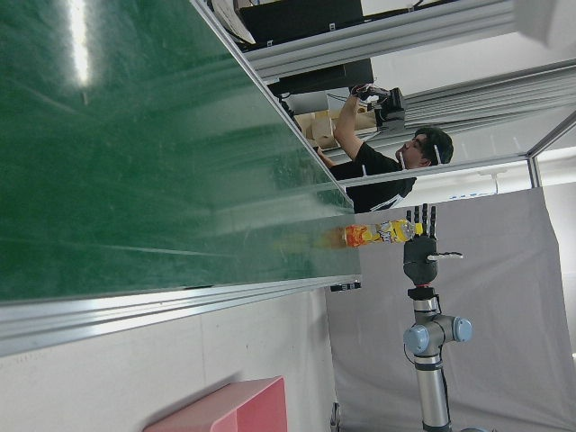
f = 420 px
How much farther into the scene does the surface at x=517, y=401 lie than the surface at x=265, y=382? Use cm. Round it.
82 cm.

Next: the surface at x=422, y=340 or the surface at x=363, y=301, which is closer to the camera?
The surface at x=422, y=340.

Which is the closer of the two, the surface at x=125, y=136 or the person near x=397, y=164?
The surface at x=125, y=136.

Compared with the surface at x=507, y=236, is the surface at x=140, y=282 closer to the camera? Yes or no?
Yes.

dist the surface at x=363, y=301 to the person near x=397, y=164? Use cm. Round it.
65 cm.

